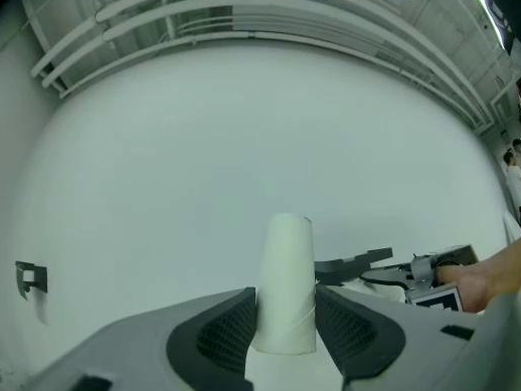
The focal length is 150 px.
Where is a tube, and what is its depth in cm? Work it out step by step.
Pixel: (286, 285)
Opposite edges: (259, 284), (315, 284)
Span in the image = 315 - 259 = 56 px
True span ≈ 4.3 cm
Depth = focal length × true span / span in the image = 150 × 4.3 / 56 = 11.5 cm
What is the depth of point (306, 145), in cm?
46.8
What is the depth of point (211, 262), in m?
0.315
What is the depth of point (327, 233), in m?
0.375
